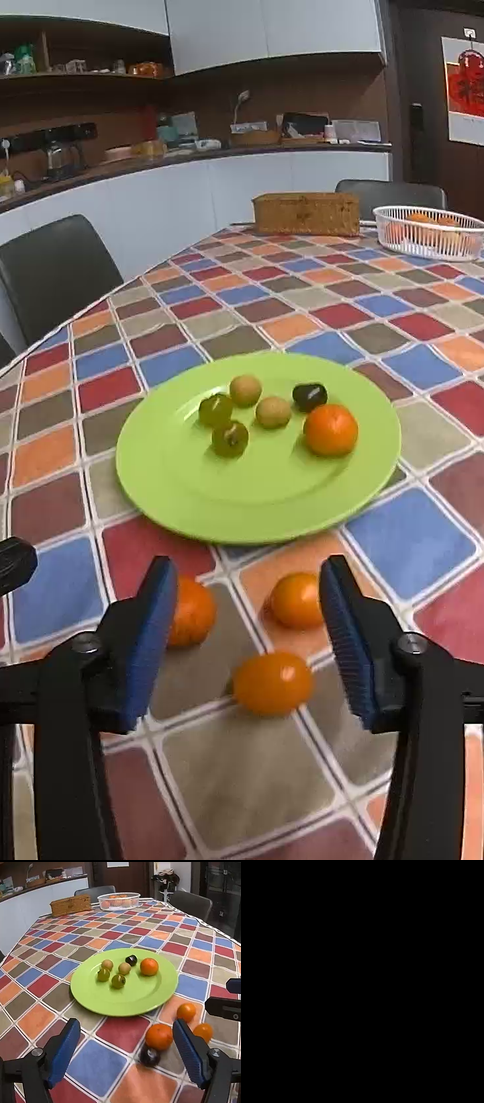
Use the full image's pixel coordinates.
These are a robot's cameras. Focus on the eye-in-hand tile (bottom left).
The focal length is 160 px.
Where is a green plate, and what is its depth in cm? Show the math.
Position in the image: (141, 995)
Endpoints: (70, 982), (178, 982)
Apparent size = 178 - 70 = 108 px
True size ≈ 21.6 cm
Distance = focal length · true size / apparent size = 160 · 21.6 / 108 = 32.0 cm
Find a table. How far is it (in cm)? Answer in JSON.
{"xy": [102, 1075], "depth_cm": 18.5}
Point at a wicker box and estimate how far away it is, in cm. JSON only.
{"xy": [71, 904], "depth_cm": 86.2}
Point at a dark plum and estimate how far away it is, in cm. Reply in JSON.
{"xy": [149, 1057], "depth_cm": 18.4}
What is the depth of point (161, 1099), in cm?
15.3
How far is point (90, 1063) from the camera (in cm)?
19.9
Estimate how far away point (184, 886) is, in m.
1.782
